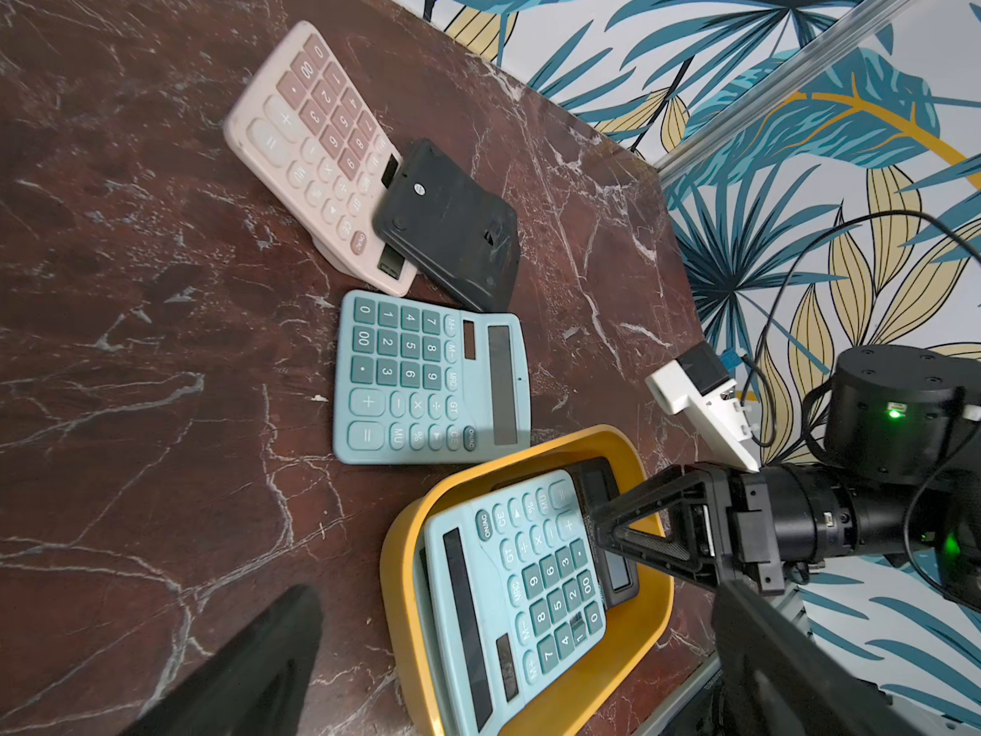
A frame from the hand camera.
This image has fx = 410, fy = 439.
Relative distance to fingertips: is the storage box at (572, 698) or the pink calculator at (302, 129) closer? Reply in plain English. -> The storage box.
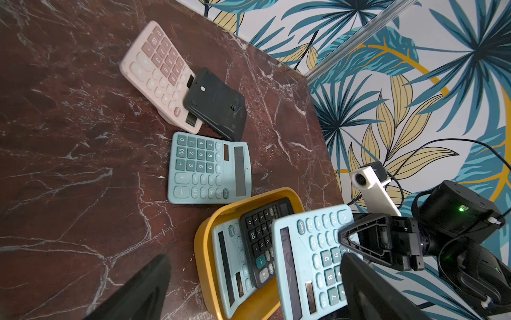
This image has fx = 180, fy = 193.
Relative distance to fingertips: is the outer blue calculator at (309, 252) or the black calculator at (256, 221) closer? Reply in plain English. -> The outer blue calculator.
